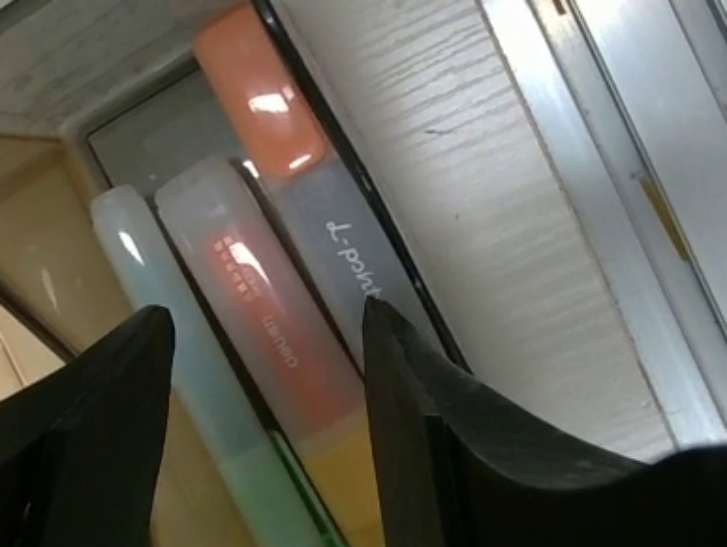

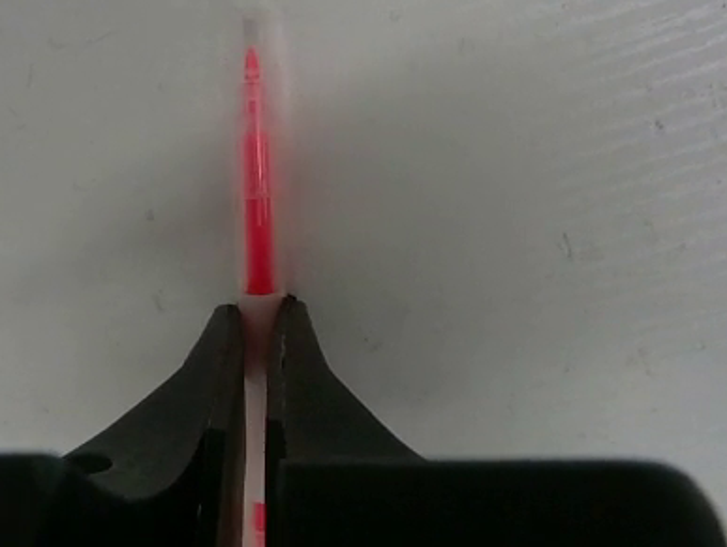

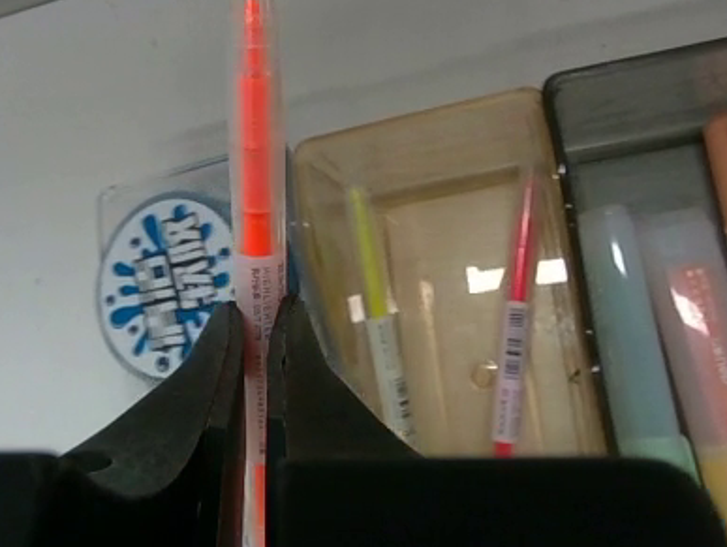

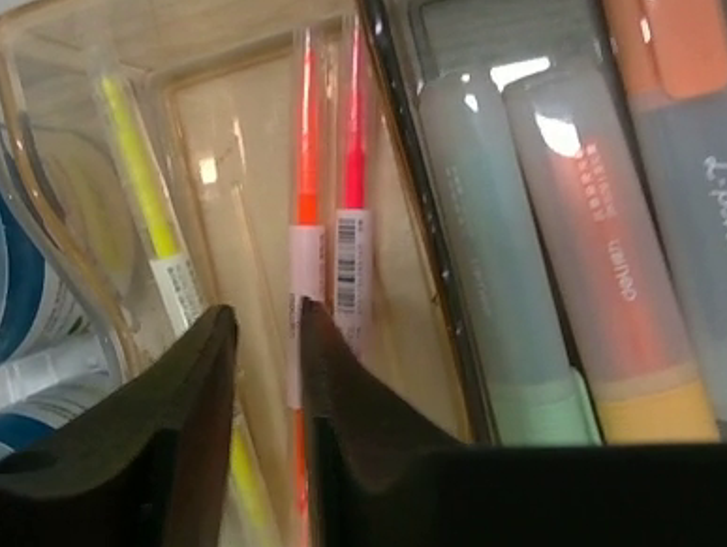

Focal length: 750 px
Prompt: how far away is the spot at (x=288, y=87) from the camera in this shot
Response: The spot at (x=288, y=87) has a depth from the camera of 7.9 inches.

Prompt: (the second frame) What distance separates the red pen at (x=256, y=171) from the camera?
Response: The range from the camera to the red pen at (x=256, y=171) is 5.6 inches.

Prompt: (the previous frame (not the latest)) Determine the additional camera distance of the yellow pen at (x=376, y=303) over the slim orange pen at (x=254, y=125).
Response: The range offset of the yellow pen at (x=376, y=303) beyond the slim orange pen at (x=254, y=125) is 5.1 inches.

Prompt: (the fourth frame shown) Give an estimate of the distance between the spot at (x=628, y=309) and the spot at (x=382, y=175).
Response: The vector from the spot at (x=628, y=309) to the spot at (x=382, y=175) has a length of 2.7 inches.

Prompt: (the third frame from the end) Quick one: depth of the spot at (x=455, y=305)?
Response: The camera is separated from the spot at (x=455, y=305) by 5.8 inches.

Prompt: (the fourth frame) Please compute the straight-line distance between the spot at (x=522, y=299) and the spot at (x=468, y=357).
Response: The 3D distance between the spot at (x=522, y=299) and the spot at (x=468, y=357) comes to 1.1 inches.

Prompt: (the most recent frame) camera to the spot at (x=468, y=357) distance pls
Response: The range from the camera to the spot at (x=468, y=357) is 6.0 inches.

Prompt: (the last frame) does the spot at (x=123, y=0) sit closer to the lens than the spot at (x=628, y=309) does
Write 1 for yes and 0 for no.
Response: 1

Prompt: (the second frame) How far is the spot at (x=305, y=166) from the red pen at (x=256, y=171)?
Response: Going straight from the spot at (x=305, y=166) to the red pen at (x=256, y=171) covers 0.4 inches.

